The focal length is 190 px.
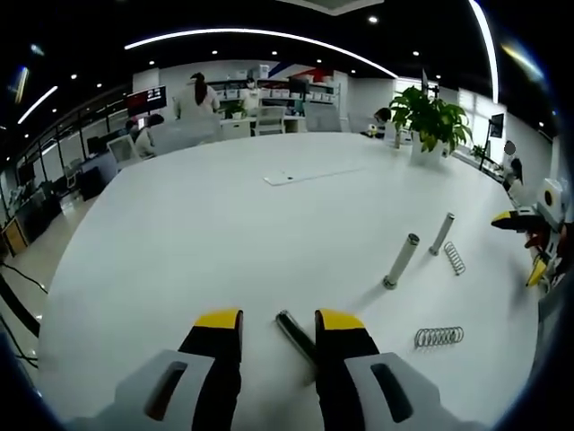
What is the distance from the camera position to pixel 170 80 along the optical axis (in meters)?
3.325

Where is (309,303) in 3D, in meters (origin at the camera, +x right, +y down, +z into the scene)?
(0.023, 0.068, 0.150)

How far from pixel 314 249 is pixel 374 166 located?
412mm

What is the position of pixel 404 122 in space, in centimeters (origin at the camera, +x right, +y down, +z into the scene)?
(52.1, -43.4, 60.7)

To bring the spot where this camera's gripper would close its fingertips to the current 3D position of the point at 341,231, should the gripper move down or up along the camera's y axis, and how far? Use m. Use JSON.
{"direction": "up", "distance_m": 0.049}

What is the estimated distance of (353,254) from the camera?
7.83 inches

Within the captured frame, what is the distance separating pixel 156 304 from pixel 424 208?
43.4cm

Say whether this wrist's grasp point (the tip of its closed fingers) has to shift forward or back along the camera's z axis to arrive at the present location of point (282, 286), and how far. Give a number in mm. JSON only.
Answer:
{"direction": "forward", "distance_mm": 50}

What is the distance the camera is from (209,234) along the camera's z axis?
0.749 ft

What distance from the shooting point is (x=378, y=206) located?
0.289 meters

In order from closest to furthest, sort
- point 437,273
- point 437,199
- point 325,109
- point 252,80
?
point 437,273 < point 437,199 < point 325,109 < point 252,80

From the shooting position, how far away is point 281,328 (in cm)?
13.1

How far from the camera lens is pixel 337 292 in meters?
0.159

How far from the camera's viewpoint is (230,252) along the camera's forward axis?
0.663ft

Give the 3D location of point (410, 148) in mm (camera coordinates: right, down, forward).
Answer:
(790, -464, 914)

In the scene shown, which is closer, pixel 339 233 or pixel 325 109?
pixel 339 233

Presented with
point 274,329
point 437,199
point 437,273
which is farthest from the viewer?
point 437,199

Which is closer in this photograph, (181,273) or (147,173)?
(181,273)

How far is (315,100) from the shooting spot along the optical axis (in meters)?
4.944

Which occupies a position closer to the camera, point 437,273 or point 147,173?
point 437,273

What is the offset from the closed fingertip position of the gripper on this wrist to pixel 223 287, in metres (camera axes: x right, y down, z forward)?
(-0.058, 0.001, 0.047)

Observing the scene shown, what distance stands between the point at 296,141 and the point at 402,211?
1.946 feet

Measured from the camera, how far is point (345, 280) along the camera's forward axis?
6.68 inches

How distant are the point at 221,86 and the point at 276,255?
5.462 m

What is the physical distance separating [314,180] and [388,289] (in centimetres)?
27.4

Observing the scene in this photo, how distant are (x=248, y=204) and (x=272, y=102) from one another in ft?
17.213

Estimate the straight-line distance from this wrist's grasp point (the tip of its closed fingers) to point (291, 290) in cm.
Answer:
4.7
